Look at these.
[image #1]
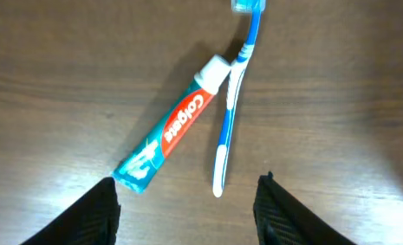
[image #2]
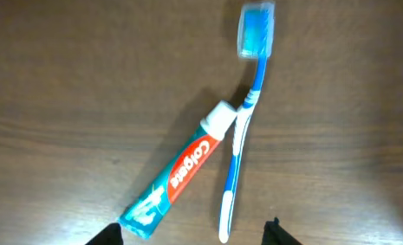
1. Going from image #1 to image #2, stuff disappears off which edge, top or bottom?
bottom
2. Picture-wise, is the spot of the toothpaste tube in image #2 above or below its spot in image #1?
below
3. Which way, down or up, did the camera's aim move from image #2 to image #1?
down
